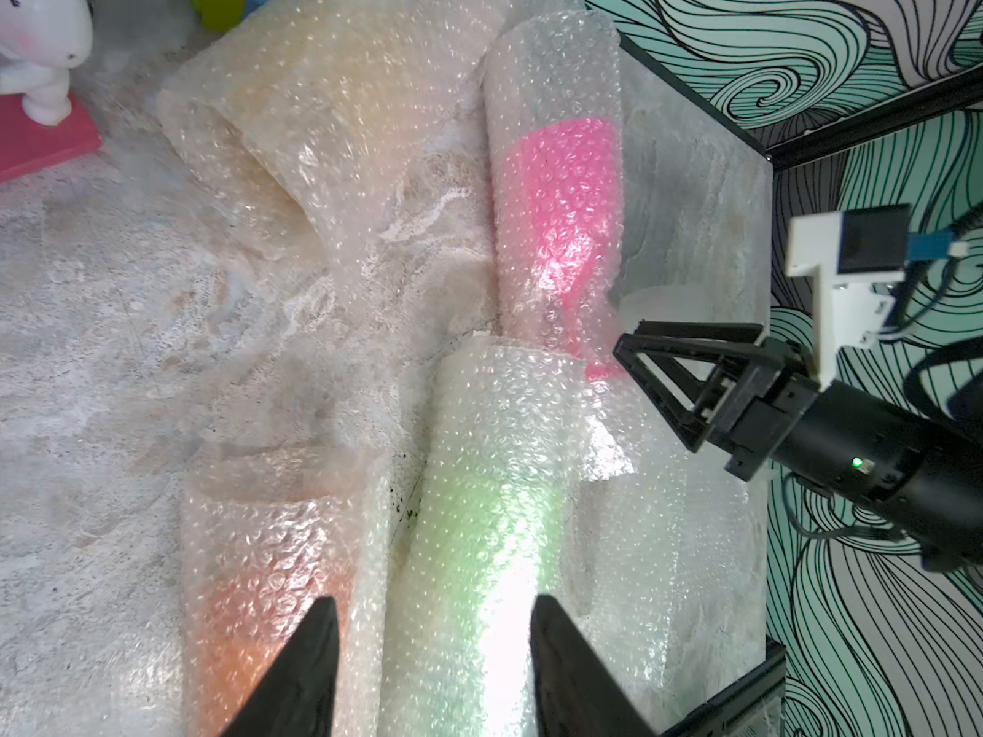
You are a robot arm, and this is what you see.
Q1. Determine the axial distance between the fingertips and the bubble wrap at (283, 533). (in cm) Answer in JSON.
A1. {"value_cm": 6.7}

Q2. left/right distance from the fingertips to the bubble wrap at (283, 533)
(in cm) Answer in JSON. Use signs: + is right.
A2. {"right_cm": -6.4}

